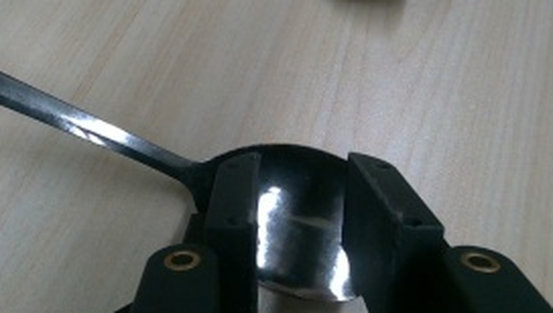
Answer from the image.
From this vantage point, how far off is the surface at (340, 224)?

97 mm

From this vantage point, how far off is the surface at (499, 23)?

150 mm

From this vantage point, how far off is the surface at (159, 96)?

122 mm

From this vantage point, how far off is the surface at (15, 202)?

106 mm

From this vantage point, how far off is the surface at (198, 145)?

119 mm

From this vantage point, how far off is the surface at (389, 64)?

138 mm

